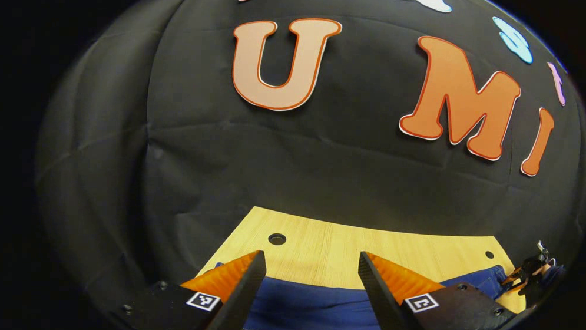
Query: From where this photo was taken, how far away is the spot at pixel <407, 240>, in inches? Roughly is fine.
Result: Close to 22 inches.
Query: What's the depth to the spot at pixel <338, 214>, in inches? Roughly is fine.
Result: It's 24 inches away.
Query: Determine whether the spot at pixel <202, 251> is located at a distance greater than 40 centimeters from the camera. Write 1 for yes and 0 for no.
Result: 1
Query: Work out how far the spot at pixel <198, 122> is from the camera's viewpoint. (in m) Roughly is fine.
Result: I'd say 0.49 meters.
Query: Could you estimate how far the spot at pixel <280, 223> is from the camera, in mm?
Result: Around 632 millimeters.
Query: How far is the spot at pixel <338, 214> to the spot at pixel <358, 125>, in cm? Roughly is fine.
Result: Looks like 35 centimeters.
